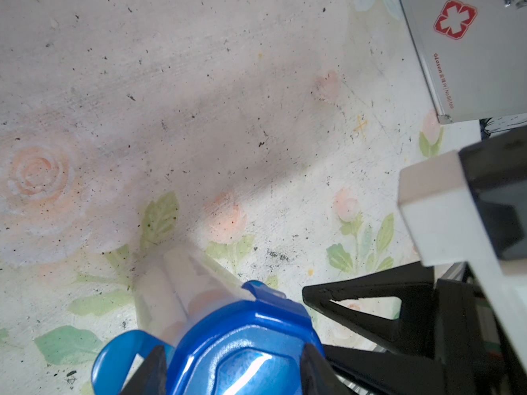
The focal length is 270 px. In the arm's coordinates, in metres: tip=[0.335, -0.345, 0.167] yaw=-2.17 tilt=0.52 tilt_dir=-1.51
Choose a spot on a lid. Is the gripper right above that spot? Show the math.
Lid: pixel (235, 382)
Where the gripper would land: (229, 348)
Gap right in the picture ≈ 0.004 m
Gap up in the picture ≈ -0.016 m
Picture right, in the arm's axes = (cos(yaw), sin(yaw)) = (cos(-2.17), sin(-2.17)) = (-0.564, -0.826)
Picture up, in the arm's axes = (-sin(yaw), cos(yaw)) = (0.826, -0.564)
Move = gap right × picture right + gap up × picture up = 0.004 × (-0.564, -0.826) + (-0.016) × (0.826, -0.564) = (-0.015, 0.006) m
Goal = tip + move = (0.335, -0.345) + (-0.015, 0.006) = (0.320, -0.339) m
Distance to move = √((-0.015)² + 0.006²) = 0.016 m
Lined up (within 0.02 m)? 0.016 < 0.02, so yes
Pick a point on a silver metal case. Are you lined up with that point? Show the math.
Silver metal case: pixel (490, 50)
Where the gripper would land: (229, 348)
Gap right in the picture ≈ 0.352 m
Gap up in the picture ≈ 0.178 m
Picture right, in the arm's axes = (cos(yaw), sin(yaw)) = (cos(-2.17), sin(-2.17)) = (-0.564, -0.826)
Picture up, in the arm's axes = (-sin(yaw), cos(yaw)) = (0.826, -0.564)
Move = gap right × picture right + gap up × picture up = 0.352 × (-0.564, -0.826) + 0.178 × (0.826, -0.564) = (-0.051, -0.391) m
Goal = tip + move = (0.335, -0.345) + (-0.051, -0.391) = (0.284, -0.736) m
Distance to move = √((-0.051)² + (-0.391)²) = 0.394 m
Lined up (within 0.02 m)? 0.394 ≥ 0.02, so no
